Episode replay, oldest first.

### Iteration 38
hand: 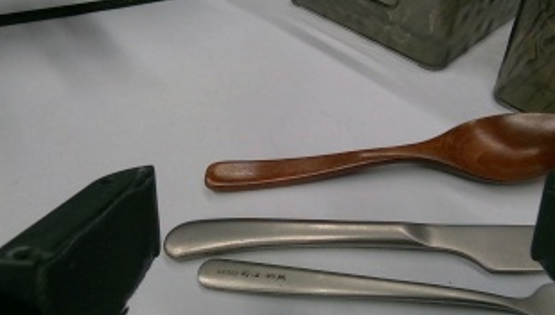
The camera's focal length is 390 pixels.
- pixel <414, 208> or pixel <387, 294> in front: pixel <387, 294>

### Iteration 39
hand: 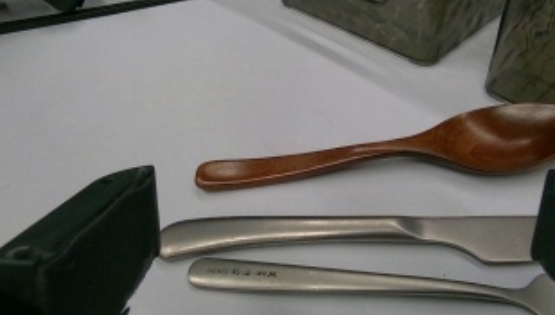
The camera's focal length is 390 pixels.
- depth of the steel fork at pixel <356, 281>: 15.2 centimeters
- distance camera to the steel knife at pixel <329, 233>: 16.7 centimeters

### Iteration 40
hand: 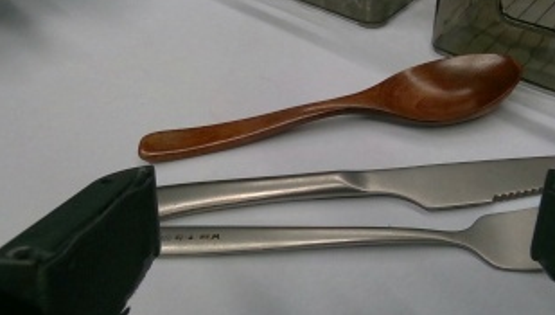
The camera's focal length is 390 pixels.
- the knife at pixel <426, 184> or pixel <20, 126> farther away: pixel <20, 126>
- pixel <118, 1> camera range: 32.4 centimeters

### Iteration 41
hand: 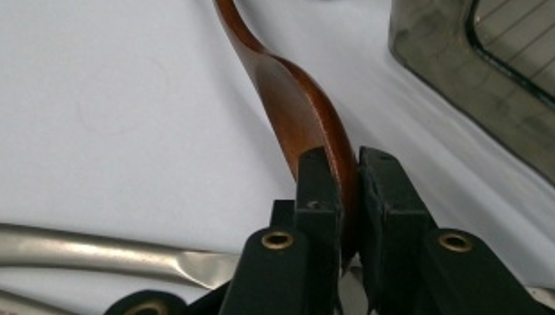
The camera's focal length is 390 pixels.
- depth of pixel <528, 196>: 11.8 centimeters
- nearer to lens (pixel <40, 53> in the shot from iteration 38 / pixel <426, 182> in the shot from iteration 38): pixel <426, 182> in the shot from iteration 38
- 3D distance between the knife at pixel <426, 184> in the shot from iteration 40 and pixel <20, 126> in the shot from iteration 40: 22.3 centimeters

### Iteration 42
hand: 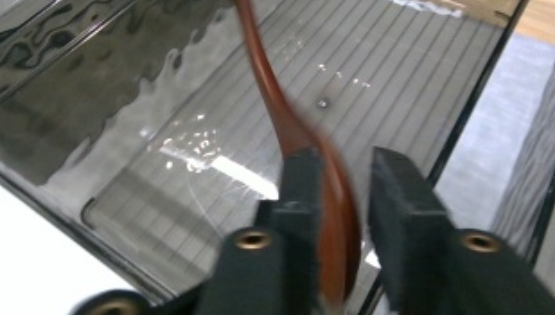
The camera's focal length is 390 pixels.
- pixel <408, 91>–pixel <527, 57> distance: 7.9 centimeters
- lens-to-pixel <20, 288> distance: 19.5 centimeters
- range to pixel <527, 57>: 22.9 centimeters
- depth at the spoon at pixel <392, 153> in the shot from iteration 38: 18.6 centimeters

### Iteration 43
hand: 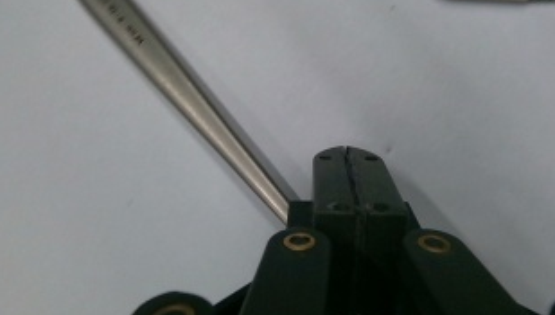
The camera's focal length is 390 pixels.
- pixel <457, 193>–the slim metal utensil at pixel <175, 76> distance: 9.1 centimeters
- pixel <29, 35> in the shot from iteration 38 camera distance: 34.6 centimeters
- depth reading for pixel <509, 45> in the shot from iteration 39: 18.7 centimeters
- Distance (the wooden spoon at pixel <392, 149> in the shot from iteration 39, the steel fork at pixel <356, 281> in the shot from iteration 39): 6.5 centimeters
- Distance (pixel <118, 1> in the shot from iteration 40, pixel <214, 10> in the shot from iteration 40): 9.4 centimeters
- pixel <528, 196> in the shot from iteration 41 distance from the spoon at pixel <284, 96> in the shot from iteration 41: 8.3 centimeters
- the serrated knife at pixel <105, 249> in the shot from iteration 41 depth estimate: 13.2 centimeters
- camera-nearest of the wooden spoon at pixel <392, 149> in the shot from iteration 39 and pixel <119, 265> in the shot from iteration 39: pixel <119, 265> in the shot from iteration 39
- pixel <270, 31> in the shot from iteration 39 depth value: 29.5 centimeters
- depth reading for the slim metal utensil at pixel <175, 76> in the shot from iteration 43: 12.4 centimeters
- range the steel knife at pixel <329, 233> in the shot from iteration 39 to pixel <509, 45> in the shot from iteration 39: 13.1 centimeters
